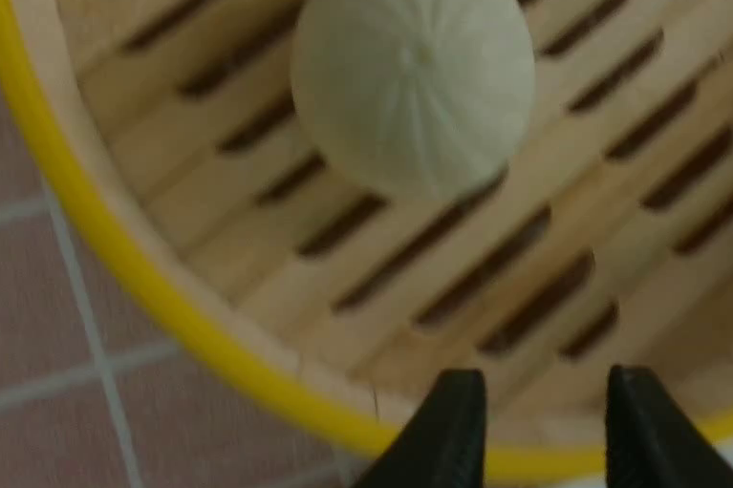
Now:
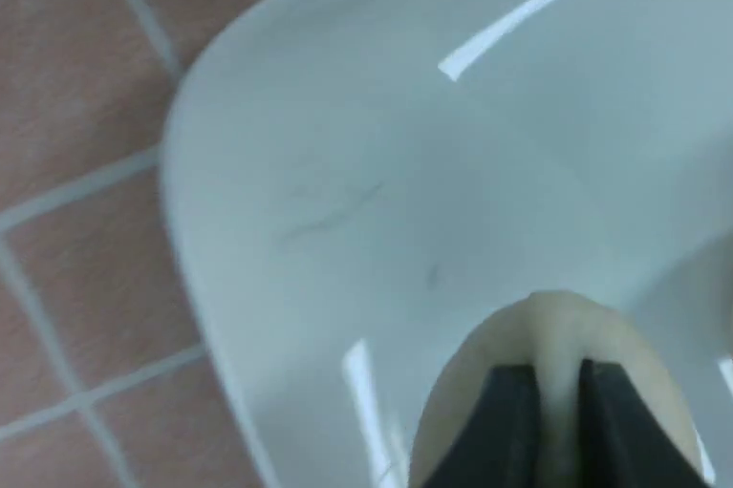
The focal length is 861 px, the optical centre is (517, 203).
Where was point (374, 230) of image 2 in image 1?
out of view
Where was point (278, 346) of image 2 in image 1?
out of view
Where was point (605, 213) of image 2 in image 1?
out of view
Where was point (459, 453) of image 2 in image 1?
on the gripper
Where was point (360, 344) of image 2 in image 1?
out of view
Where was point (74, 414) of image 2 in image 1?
out of view
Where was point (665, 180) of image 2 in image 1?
out of view
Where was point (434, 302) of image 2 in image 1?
out of view
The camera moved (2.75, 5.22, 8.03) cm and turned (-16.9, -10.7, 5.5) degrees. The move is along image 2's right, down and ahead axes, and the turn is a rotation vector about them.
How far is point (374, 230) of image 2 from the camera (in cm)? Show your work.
In image 1: out of view, so can't triangulate
Depth by eye ≈ 17.1 cm
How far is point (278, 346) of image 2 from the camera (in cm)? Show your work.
In image 1: out of view, so can't triangulate
Depth by eye ≈ 16.5 cm
